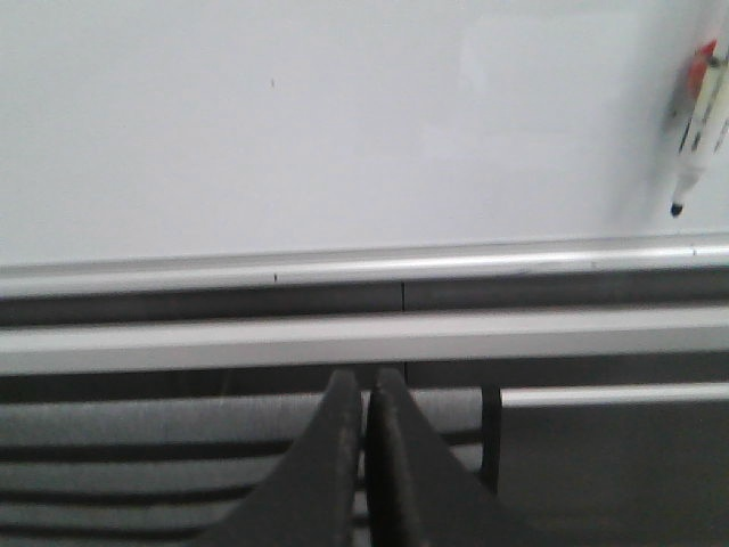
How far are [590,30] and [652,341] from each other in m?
0.177

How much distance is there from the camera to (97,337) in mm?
336

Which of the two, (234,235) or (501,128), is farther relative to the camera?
(234,235)

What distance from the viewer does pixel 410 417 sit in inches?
3.58

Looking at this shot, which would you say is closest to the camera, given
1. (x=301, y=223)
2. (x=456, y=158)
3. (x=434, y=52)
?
(x=434, y=52)

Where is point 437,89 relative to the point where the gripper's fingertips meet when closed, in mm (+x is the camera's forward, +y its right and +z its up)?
(134, 33, 105)

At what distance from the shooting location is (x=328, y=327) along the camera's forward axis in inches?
12.88

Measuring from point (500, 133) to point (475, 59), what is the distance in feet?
0.119

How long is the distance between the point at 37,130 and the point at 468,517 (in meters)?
0.276

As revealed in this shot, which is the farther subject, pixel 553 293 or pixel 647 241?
pixel 553 293

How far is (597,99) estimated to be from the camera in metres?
0.250

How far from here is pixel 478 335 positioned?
1.045 ft

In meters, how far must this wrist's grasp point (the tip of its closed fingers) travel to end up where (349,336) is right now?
0.207

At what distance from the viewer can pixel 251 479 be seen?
384 millimetres

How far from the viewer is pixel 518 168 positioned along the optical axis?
0.268 meters

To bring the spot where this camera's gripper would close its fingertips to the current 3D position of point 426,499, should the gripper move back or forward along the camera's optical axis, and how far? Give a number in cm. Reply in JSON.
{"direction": "back", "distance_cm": 4.6}

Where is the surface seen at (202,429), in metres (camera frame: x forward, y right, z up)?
(0.366, -0.106, -0.115)

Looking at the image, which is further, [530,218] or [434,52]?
[530,218]

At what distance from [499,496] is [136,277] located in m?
0.301

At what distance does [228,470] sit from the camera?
0.381m

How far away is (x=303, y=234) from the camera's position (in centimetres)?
29.3

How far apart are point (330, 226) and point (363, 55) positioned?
87 millimetres

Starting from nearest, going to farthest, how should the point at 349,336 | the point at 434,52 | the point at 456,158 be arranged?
the point at 434,52, the point at 456,158, the point at 349,336

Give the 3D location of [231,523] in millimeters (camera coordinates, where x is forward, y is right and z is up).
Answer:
(63, -15, -30)

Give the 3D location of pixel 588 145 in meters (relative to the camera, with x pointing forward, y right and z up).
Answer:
(0.261, 0.103, 0.049)

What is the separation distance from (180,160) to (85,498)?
0.274 meters

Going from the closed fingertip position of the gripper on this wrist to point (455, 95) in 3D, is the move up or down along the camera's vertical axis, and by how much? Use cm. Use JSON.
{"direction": "up", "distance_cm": 10.2}
